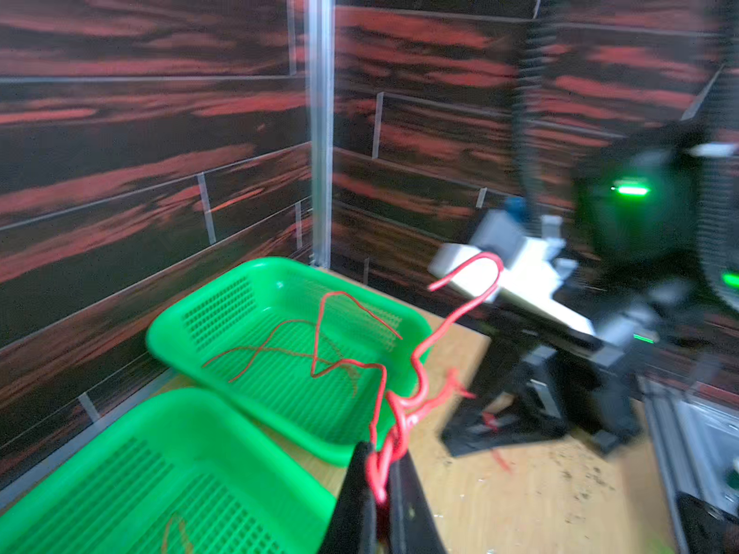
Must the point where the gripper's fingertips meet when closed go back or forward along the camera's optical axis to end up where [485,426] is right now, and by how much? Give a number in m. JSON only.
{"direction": "forward", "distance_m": 0.111}

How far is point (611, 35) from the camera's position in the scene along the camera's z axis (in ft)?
1.313

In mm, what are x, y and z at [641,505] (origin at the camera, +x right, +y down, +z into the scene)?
(363, 286, 399)

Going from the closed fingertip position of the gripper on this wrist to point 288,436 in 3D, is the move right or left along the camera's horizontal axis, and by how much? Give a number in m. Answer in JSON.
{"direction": "left", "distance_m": 0.089}

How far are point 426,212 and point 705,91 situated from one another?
0.406 meters

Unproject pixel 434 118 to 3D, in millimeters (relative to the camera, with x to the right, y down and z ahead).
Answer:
(116, -261, 548)

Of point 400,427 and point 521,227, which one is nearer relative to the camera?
point 400,427

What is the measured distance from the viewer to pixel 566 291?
0.199 m

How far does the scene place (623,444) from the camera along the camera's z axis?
171 millimetres

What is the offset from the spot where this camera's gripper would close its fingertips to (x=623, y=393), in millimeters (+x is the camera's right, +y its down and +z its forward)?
(138, 7, 73)

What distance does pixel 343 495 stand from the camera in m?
0.070

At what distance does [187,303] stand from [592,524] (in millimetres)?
625

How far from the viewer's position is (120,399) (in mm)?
466

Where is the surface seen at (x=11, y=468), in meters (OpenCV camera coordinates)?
(-0.421, 0.210, 0.375)

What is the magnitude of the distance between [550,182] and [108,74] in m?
0.595

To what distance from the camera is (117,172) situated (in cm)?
37.0

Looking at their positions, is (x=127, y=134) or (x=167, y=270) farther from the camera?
(x=167, y=270)

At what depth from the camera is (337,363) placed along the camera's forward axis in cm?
52.8

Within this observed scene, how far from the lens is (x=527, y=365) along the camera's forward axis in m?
0.184

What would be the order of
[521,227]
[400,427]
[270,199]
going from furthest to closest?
[270,199], [521,227], [400,427]

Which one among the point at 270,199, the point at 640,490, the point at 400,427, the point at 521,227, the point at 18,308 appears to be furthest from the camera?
the point at 270,199

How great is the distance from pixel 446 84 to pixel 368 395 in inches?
19.36

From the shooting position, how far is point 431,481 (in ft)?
1.323

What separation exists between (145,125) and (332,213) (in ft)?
1.364

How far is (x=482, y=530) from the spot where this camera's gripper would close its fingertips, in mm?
380

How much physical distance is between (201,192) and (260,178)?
0.411 ft

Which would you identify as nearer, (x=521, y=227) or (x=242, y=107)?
(x=521, y=227)
